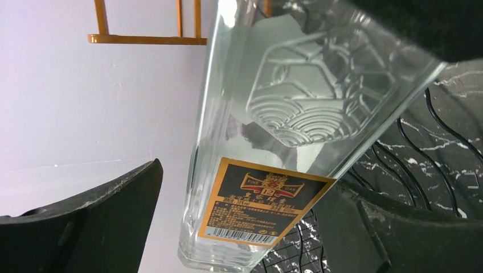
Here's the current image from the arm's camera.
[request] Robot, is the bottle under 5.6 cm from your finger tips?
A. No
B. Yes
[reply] A.
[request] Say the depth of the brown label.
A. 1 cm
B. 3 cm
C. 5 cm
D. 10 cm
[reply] D.
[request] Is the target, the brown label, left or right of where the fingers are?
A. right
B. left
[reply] A.
